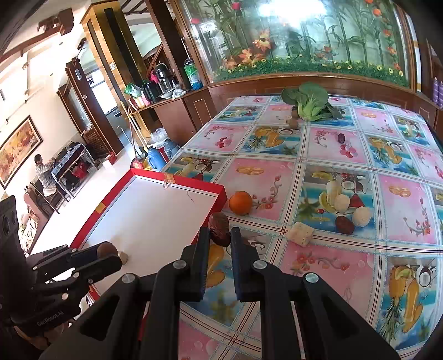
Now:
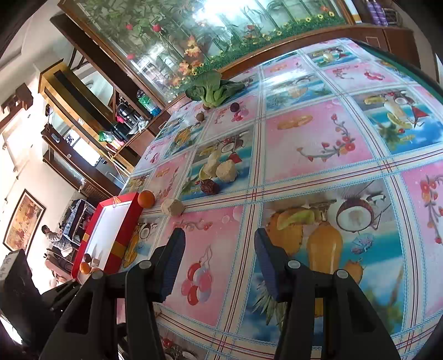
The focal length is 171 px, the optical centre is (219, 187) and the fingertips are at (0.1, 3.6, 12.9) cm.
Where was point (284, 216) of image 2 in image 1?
[398, 270]
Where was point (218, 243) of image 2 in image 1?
[356, 285]
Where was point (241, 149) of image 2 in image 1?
[363, 195]
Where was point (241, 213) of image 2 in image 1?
[373, 261]
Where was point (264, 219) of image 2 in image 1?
[388, 270]
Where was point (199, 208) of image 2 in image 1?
[330, 244]
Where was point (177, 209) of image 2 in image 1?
[311, 239]
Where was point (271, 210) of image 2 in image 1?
[391, 264]
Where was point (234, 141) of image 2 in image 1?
[353, 181]
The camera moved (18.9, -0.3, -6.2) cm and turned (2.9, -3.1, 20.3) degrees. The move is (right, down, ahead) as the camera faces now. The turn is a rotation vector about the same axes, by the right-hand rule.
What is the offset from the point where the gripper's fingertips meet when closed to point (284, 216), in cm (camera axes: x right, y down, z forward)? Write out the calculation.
In image 1: (398, 270)
Lens distortion: too large to triangulate
Depth: about 14.1 cm
Right of the camera: about 5.7 cm
Down from the camera: about 2.6 cm
Offset = (right, down, depth) - fingertips = (5.7, 2.6, 14.1) - (0.1, 3.6, 12.9) = (5.6, -1.0, 1.2) cm
Between the fingers? no
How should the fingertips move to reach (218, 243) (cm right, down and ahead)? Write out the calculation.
In image 1: (356, 285)
Lens distortion: too large to triangulate
Depth: about 16.7 cm
Right of the camera: about -0.1 cm
Down from the camera: about 5.7 cm
Offset = (right, down, depth) - fingertips = (-0.1, 5.7, 16.7) - (0.1, 3.6, 12.9) = (-0.2, 2.1, 3.8) cm
Between the fingers? no
